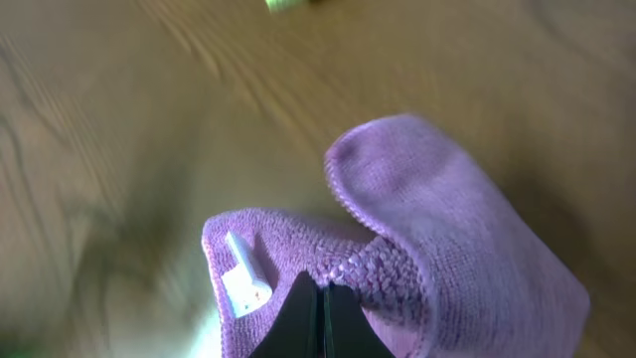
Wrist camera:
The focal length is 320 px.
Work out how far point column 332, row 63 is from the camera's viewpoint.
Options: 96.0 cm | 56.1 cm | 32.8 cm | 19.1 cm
32.8 cm
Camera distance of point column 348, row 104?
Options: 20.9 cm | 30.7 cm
30.7 cm
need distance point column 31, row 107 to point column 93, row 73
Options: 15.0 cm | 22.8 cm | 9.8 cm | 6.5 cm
9.8 cm
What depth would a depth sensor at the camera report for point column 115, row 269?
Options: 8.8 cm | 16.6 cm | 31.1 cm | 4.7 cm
31.1 cm
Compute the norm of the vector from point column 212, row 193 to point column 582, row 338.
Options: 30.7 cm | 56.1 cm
30.7 cm
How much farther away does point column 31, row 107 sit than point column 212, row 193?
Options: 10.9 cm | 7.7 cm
10.9 cm
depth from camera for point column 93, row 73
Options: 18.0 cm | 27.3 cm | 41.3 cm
41.3 cm
